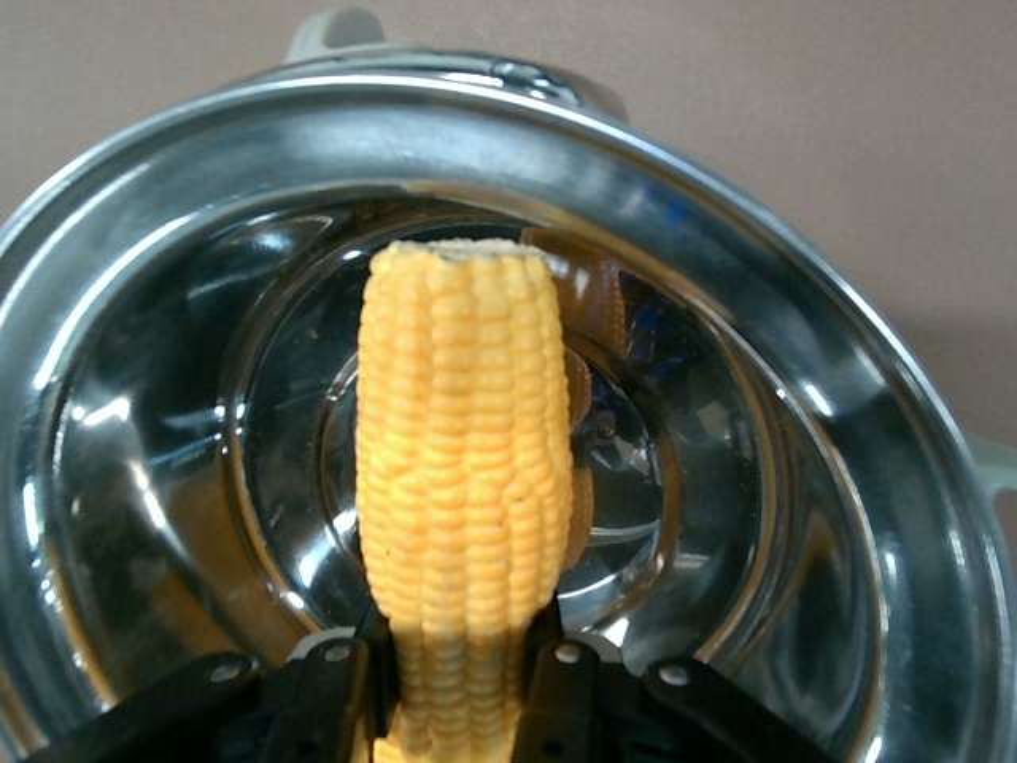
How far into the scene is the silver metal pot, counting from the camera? It's about 0.162 metres away.
